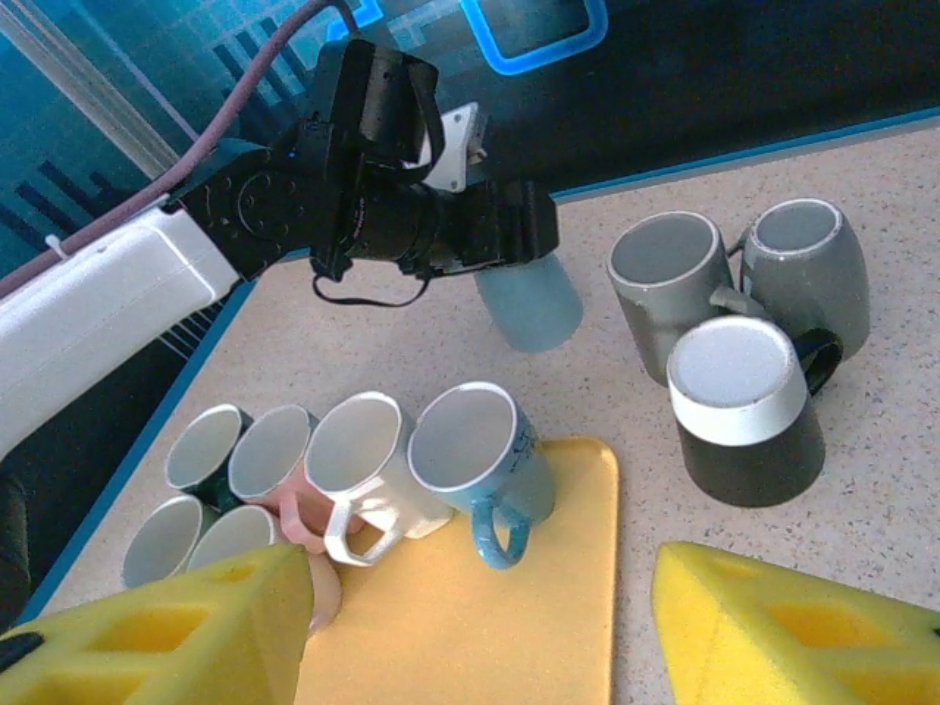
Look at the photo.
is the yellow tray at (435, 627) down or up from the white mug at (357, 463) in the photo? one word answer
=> down
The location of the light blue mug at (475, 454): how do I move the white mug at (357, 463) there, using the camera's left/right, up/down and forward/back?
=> 9 cm to the right, 1 cm up, 2 cm back
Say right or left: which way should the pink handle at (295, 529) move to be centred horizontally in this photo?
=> right
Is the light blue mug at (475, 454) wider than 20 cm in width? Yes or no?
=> no
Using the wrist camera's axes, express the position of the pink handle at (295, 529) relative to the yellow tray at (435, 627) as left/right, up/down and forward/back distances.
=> 10 cm to the left, 7 cm up, 1 cm back
